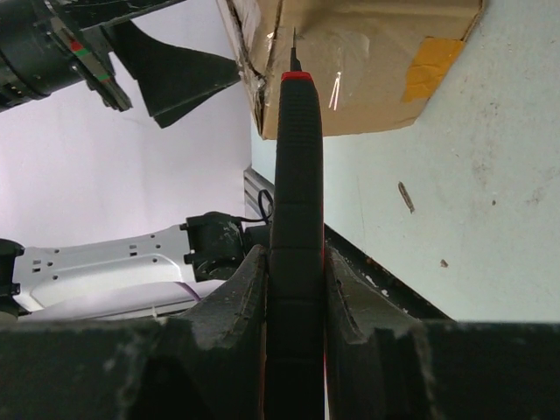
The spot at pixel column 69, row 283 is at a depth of 45 centimeters.
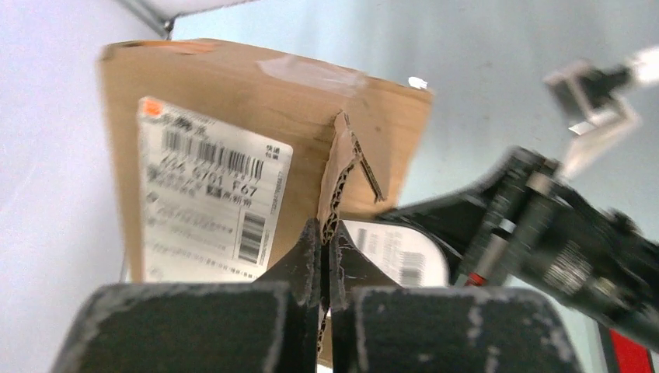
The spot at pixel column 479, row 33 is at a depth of 43 centimeters.
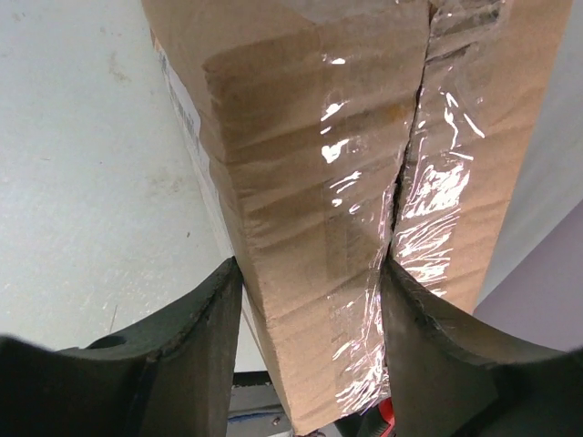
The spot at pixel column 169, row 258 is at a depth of 25 centimeters.
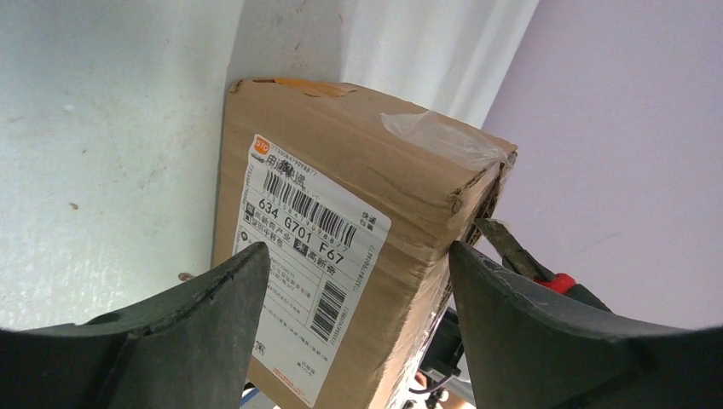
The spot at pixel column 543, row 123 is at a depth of 71 centimeters.
